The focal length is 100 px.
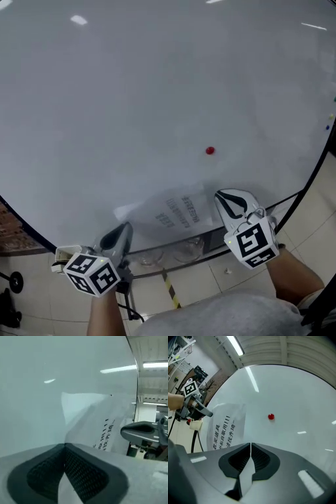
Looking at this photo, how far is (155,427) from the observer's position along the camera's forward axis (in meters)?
0.271

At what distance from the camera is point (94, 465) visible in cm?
8.2

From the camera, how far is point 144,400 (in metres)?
5.076

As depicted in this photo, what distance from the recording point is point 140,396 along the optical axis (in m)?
4.490

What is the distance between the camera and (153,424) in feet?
0.918

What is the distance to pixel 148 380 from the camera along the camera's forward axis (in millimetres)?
3227

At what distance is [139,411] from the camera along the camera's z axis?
208.55 inches

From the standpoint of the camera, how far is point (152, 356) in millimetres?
1981
